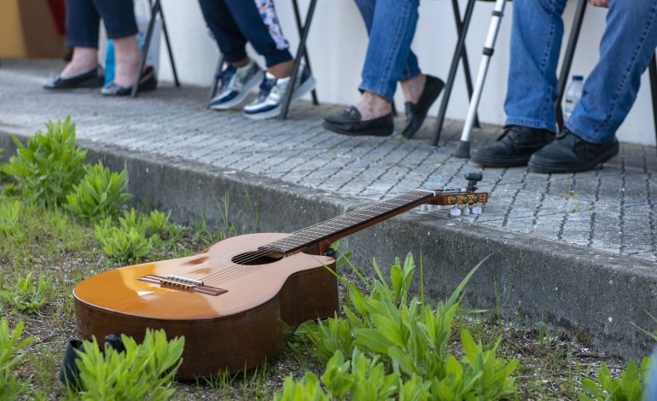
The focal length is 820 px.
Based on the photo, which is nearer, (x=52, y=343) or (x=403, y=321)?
(x=403, y=321)

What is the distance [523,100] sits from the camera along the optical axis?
9.11ft

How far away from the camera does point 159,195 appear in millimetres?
2771

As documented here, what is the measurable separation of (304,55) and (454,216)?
2.33 meters

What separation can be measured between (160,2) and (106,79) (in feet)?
2.29

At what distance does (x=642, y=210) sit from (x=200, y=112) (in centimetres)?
240

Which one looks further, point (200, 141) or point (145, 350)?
point (200, 141)

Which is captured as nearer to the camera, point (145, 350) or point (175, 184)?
point (145, 350)

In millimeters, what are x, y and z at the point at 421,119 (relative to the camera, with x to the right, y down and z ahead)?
(382, -333, 3359)

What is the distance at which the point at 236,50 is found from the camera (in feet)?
13.5

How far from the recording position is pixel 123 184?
262cm

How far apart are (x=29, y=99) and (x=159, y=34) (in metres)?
0.87

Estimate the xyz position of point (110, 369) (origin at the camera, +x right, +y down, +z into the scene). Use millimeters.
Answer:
(-341, 264, 1286)

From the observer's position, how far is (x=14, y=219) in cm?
242

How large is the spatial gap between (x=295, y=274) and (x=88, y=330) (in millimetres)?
422

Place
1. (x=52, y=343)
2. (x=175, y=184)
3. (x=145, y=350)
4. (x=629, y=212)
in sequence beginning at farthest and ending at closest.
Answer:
(x=175, y=184) → (x=629, y=212) → (x=52, y=343) → (x=145, y=350)

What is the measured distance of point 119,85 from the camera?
457cm

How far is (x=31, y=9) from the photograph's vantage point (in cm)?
632

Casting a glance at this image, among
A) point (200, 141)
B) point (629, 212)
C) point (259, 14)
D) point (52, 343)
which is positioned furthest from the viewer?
point (259, 14)

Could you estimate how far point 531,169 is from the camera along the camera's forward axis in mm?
2631

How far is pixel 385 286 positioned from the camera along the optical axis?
1526 mm

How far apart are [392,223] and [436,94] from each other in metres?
1.45

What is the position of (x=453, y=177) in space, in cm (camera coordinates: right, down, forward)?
(39, -7, 258)
